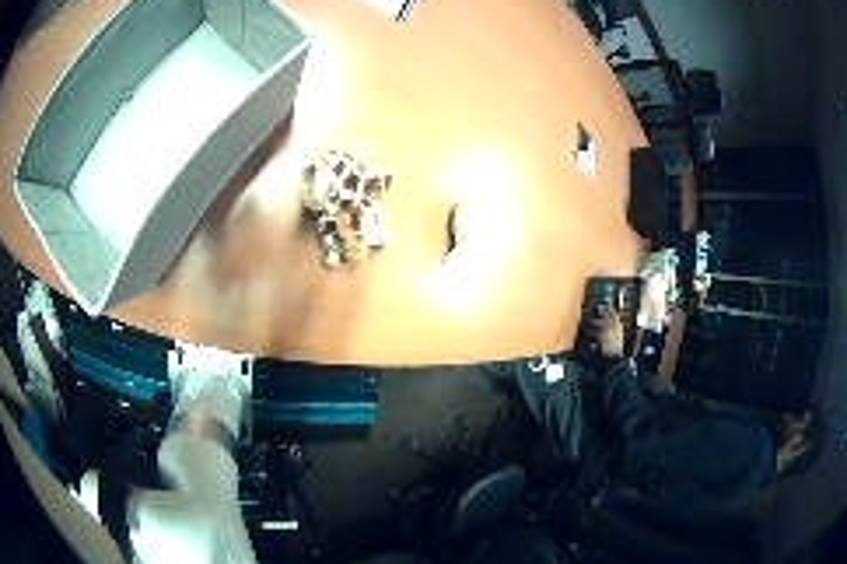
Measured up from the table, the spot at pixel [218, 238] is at 0 centimeters.
